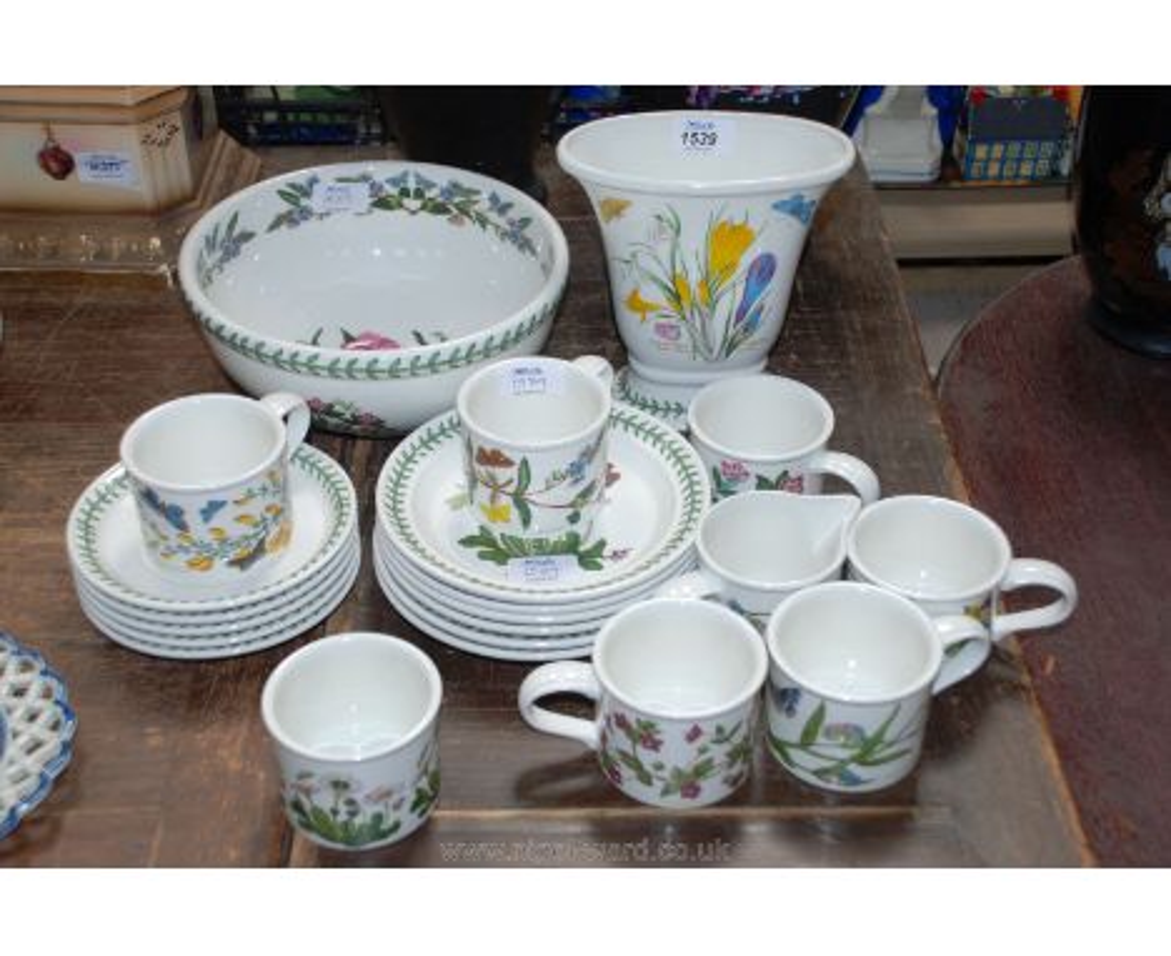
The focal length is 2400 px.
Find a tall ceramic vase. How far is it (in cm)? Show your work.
Location: (701, 236)
Edges: (664, 419), (726, 113)
Apparent span = sqrt((726 - 664)^2 + (419 - 113)^2) = 312 px
Actual span ≈ 17.7 cm
Depth = focal length * actual span / apparent span = 2400 * 17.7 / 312 = 136.2 cm
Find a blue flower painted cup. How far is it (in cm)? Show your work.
Location: (213, 481)
Edges: (186, 576), (241, 396)
Apparent span = sqrt((241 - 186)^2 + (576 - 396)^2) = 188 px
Actual span ≈ 9.7 cm
Depth = focal length * actual span / apparent span = 2400 * 9.7 / 188 = 123.8 cm
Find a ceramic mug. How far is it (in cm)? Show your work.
Location: (664, 701)
Edges: (521, 701), (756, 699)
Apparent span = sqrt((756 - 521)^2 + (701 - 699)^2) = 235 px
Actual span ≈ 11.3 cm
Depth = focal length * actual span / apparent span = 2400 * 11.3 / 235 = 115.4 cm
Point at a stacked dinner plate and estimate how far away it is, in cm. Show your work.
Location: (519, 579)
Edges: (376, 569), (701, 516)
Apparent span = sqrt((701 - 376)^2 + (569 - 516)^2) = 329 px
Actual span ≈ 17.2 cm
Depth = focal length * actual span / apparent span = 2400 * 17.2 / 329 = 125.5 cm
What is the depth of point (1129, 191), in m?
1.431
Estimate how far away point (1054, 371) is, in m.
1.505
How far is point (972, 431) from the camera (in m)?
1.459
